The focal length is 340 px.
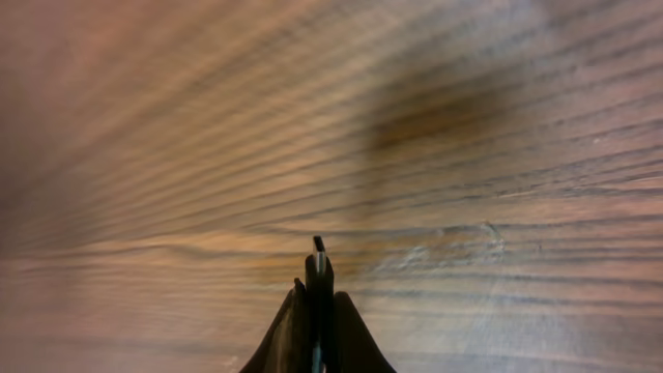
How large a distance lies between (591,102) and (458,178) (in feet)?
0.166

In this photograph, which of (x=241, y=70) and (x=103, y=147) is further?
(x=103, y=147)

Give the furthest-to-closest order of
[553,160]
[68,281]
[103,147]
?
[68,281], [103,147], [553,160]

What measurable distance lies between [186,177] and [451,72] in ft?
0.466

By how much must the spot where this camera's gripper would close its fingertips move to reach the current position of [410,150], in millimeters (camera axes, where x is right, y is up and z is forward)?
(34, 49, 45)

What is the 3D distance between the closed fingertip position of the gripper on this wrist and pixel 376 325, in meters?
0.083

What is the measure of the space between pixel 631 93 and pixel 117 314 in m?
0.306

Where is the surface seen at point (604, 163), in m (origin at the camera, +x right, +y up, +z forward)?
(0.098, 0.008, 0.118)

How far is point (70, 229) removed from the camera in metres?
0.231

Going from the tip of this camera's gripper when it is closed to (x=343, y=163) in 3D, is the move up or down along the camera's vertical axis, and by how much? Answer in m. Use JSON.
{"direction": "up", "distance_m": 0.045}

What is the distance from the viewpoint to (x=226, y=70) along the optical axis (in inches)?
6.30

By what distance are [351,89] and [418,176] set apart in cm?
4.6

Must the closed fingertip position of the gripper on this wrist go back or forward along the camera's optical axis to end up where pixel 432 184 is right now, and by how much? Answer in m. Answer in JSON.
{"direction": "forward", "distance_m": 0.045}

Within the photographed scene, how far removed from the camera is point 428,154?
0.452 feet

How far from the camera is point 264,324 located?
0.191 meters

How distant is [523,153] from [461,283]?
60mm

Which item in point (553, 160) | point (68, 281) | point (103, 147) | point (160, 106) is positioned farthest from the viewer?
point (68, 281)

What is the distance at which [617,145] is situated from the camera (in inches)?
4.54

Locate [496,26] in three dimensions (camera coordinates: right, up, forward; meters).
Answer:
(0.060, 0.057, 0.119)

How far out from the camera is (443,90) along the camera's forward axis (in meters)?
0.130

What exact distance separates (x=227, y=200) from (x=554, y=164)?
0.149 m

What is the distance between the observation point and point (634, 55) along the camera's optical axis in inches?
4.26

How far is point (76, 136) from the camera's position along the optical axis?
0.677 ft

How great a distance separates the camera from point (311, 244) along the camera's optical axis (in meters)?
0.167

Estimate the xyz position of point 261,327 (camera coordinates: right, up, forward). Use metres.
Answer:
(-0.038, -0.082, 0.192)

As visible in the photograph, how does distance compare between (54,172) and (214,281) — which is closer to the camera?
(214,281)

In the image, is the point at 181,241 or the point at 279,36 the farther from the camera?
the point at 181,241
